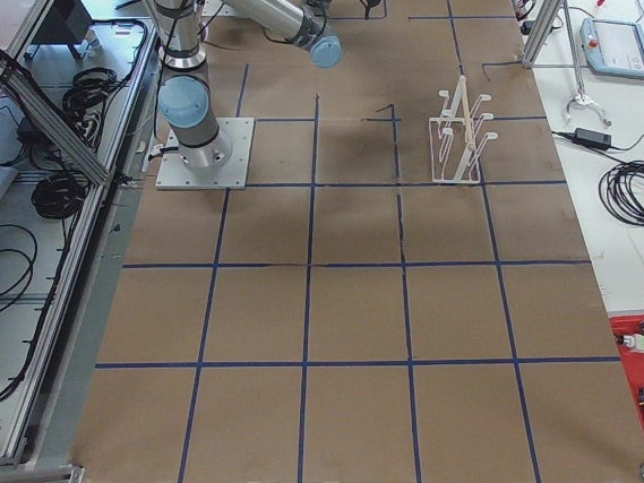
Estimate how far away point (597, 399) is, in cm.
89.9
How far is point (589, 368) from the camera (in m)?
0.932
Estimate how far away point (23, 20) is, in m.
1.501
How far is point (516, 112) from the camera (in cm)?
130.3
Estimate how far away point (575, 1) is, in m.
1.687
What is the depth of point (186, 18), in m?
0.974
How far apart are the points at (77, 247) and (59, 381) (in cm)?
54.7
